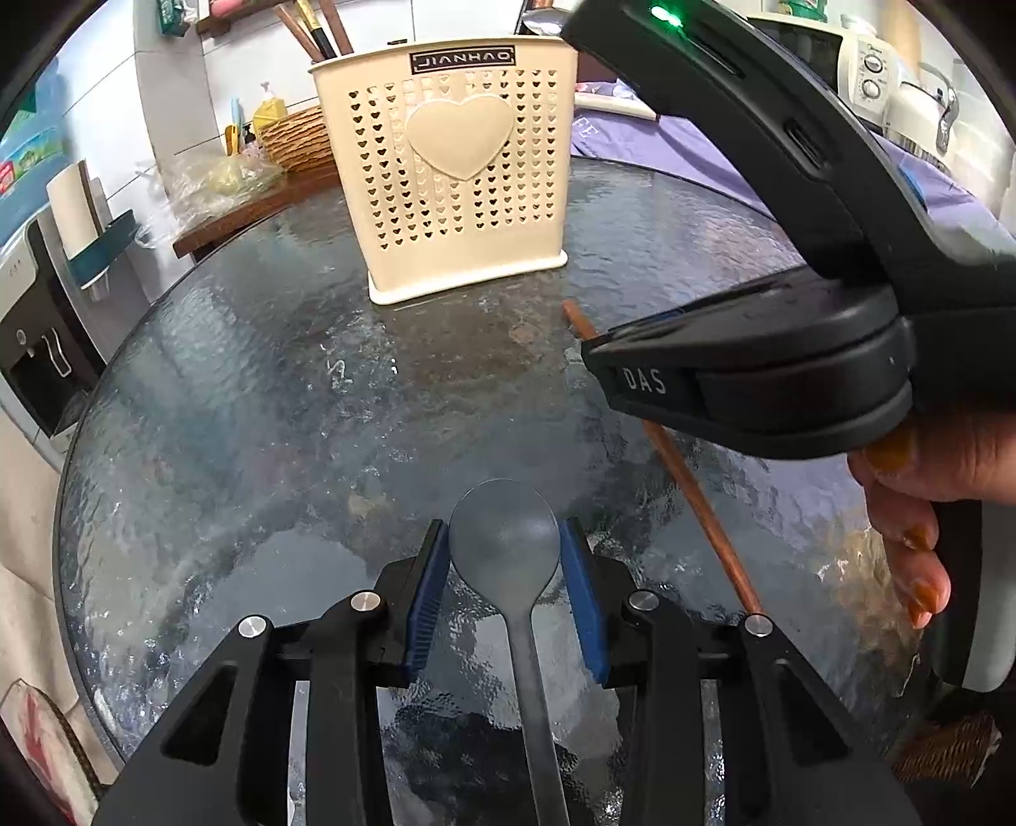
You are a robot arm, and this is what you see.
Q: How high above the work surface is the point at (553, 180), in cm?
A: ~6.4 centimeters
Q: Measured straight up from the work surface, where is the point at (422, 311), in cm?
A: ~0.0 centimeters
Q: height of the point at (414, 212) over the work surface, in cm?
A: ~5.6 centimeters
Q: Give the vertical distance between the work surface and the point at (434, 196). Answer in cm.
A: ~6.4 centimeters
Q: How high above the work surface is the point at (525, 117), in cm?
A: ~10.6 centimeters
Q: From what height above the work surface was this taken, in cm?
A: ~12.8 centimeters
